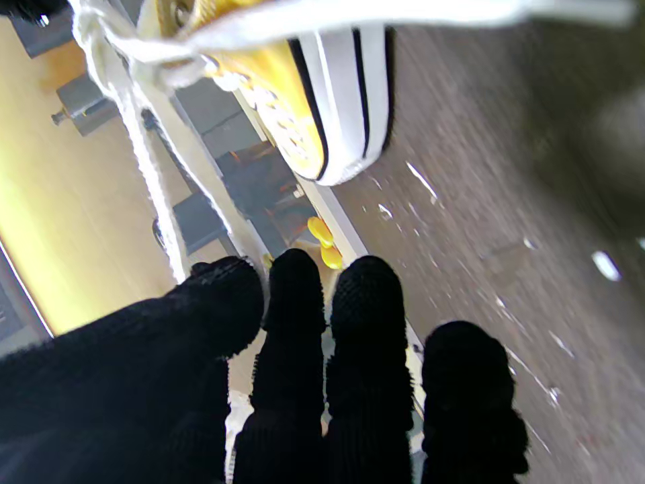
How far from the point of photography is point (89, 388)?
5.8cm

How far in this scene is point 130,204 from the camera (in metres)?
0.57

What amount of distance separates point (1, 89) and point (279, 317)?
74.6cm

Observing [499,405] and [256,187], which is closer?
[499,405]

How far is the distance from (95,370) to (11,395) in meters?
0.01

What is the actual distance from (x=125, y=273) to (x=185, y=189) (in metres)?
0.17

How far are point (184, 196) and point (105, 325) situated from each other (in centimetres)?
53.9

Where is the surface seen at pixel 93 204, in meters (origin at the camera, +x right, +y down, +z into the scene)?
(-0.378, -0.062, 0.570)

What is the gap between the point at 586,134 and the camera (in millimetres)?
95

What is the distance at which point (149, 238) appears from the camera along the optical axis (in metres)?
0.57

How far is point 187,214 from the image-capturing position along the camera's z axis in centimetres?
56.5

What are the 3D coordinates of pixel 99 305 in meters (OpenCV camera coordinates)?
(-0.369, 0.105, 0.565)

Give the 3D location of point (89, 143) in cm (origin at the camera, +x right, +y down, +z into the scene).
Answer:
(-38.5, -16.3, 57.5)

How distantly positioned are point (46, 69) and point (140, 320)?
725 mm

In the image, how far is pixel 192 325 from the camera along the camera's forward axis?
77 mm

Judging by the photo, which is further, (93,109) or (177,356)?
(93,109)

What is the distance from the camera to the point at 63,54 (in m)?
0.57

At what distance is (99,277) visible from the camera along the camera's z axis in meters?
0.57

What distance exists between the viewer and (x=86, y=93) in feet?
1.90

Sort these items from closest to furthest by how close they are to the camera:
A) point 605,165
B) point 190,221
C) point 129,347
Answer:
point 129,347
point 605,165
point 190,221

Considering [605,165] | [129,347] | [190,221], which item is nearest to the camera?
[129,347]

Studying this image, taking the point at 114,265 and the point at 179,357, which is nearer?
the point at 179,357

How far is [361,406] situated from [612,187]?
0.08 meters
